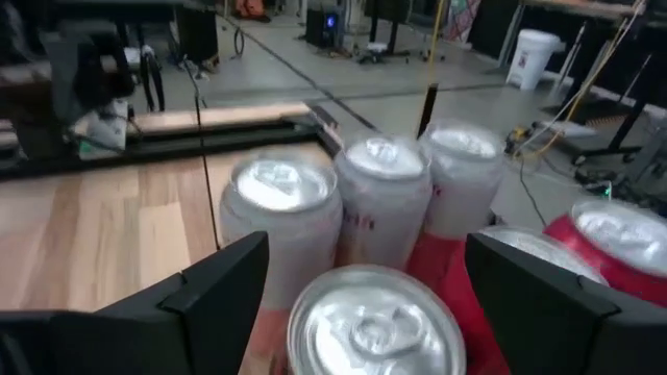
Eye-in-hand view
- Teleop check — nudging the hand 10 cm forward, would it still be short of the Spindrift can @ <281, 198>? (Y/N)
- N
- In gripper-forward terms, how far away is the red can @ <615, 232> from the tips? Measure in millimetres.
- 44 mm from the fingertips.
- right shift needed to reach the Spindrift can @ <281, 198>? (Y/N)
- N
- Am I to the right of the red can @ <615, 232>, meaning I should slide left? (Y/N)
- N
